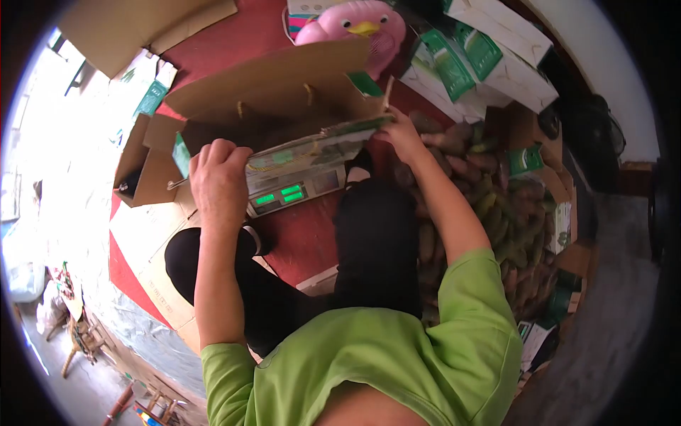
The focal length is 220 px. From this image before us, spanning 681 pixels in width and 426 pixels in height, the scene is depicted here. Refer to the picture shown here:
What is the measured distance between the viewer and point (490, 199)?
0.669m

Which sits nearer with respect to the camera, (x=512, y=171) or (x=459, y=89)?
(x=459, y=89)

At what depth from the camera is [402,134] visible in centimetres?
36.0

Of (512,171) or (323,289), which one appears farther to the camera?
(512,171)

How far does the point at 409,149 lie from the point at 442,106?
540 millimetres

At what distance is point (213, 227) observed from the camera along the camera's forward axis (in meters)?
0.233

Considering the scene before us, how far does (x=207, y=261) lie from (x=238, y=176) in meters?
0.119

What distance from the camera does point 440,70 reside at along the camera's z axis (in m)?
0.548

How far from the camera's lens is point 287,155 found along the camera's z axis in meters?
0.403

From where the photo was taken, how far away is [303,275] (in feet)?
2.412

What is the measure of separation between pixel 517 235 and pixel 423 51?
0.755 meters

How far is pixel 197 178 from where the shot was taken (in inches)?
8.78

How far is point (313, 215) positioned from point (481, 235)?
1.728 feet

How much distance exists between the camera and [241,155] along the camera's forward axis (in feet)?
0.772

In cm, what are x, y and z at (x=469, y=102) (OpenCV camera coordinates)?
(47.4, -38.3, 58.1)

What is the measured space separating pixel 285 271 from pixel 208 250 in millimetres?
506

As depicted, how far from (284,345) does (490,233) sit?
2.390 ft

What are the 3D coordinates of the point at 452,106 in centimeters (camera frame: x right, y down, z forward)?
(46.0, -40.9, 68.5)

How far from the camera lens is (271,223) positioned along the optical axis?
0.702 metres

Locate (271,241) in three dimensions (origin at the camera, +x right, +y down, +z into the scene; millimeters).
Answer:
(-211, 99, 710)
